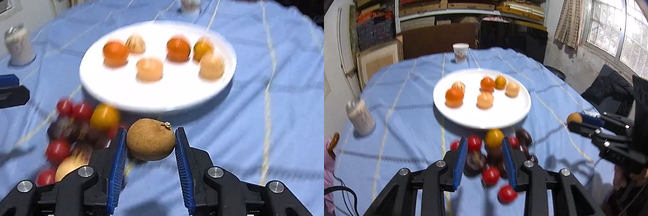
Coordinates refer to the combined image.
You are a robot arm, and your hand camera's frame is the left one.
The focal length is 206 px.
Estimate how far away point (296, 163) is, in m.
0.18
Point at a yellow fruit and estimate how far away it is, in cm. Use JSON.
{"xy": [105, 116], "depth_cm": 24.4}
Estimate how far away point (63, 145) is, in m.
0.22
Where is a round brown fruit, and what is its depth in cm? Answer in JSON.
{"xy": [150, 139], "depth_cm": 11.0}
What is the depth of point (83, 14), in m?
0.67
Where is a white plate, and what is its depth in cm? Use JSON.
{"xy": [150, 94], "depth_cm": 30.3}
